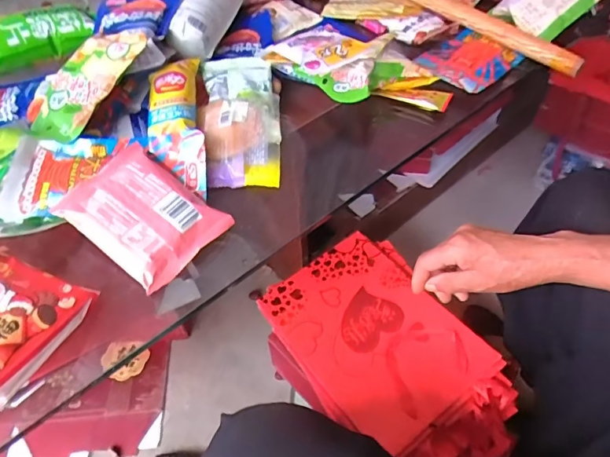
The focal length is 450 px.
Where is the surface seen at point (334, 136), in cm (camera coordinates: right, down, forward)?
(4.3, -13.5, 65.6)

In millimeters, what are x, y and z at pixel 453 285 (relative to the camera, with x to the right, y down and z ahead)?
(152, 58, 457)

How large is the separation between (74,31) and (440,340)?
654mm

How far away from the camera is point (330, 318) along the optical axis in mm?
607

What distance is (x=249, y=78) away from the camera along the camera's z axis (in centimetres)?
55.7

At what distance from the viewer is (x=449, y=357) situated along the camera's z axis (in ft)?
1.811

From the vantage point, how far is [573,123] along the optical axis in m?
0.919

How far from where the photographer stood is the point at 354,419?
0.527 metres

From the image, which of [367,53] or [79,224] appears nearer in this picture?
[79,224]

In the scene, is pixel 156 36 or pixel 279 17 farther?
pixel 279 17

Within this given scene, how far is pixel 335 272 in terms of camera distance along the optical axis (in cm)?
64.8

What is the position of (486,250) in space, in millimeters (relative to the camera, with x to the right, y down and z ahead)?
(174, 21, 429)

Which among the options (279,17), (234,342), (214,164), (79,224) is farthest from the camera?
(234,342)

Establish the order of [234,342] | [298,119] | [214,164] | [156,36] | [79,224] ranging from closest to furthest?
[79,224], [214,164], [156,36], [298,119], [234,342]

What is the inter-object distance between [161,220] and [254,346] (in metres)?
0.536

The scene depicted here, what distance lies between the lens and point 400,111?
574mm

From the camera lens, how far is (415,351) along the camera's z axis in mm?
560

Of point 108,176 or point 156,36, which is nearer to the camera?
point 108,176

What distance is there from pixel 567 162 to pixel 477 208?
0.226 meters

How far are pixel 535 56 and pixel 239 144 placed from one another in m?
0.401

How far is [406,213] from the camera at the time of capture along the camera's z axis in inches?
38.01

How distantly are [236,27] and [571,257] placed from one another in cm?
54.0

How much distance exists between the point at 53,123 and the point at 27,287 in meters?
0.225
